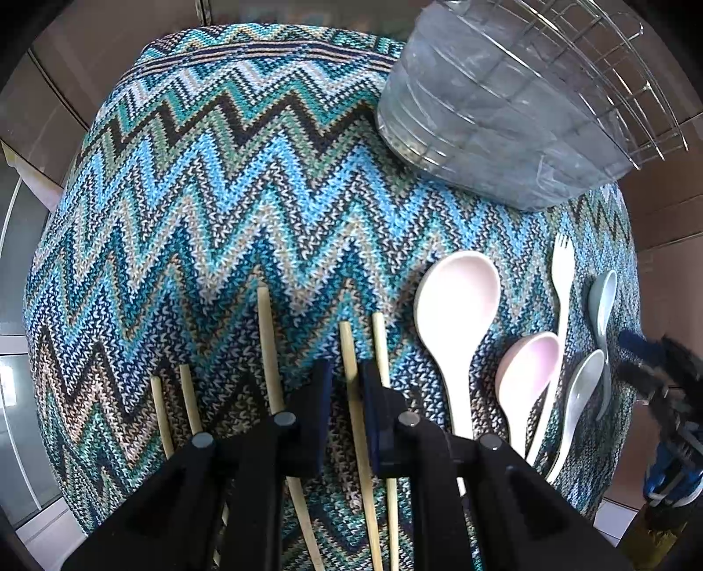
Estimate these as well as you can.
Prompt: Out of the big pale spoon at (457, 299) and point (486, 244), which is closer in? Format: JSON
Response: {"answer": "big pale spoon at (457, 299)"}

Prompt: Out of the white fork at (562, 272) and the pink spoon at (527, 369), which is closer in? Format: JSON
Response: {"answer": "pink spoon"}

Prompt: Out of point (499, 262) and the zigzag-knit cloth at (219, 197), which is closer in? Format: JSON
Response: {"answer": "zigzag-knit cloth at (219, 197)"}

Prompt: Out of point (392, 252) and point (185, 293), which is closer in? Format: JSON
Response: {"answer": "point (185, 293)"}

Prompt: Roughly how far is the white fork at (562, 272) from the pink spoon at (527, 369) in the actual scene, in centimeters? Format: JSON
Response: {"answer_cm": 8.9}

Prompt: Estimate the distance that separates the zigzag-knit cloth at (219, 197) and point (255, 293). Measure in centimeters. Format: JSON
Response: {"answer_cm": 5.6}

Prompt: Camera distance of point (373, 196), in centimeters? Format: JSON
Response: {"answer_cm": 14.0}

